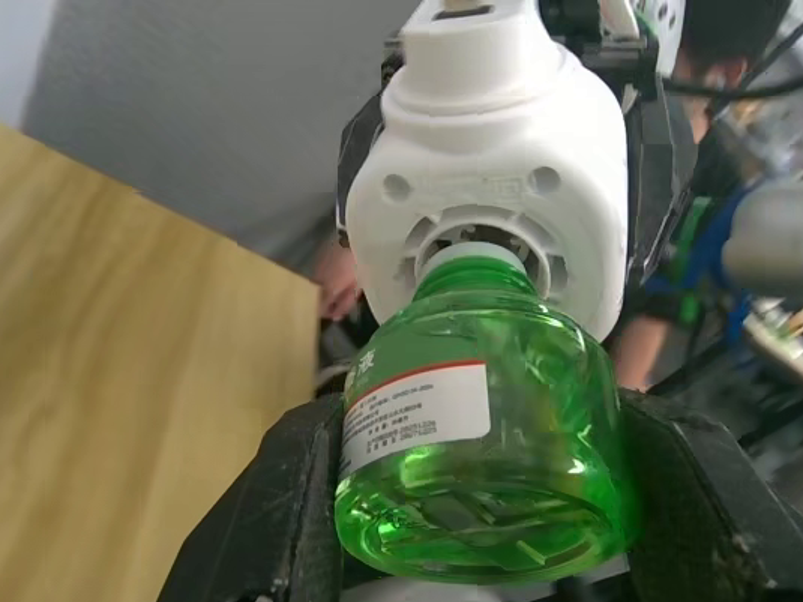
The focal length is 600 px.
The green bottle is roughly 0.04 metres across.
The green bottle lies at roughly 0.07 metres from the camera.
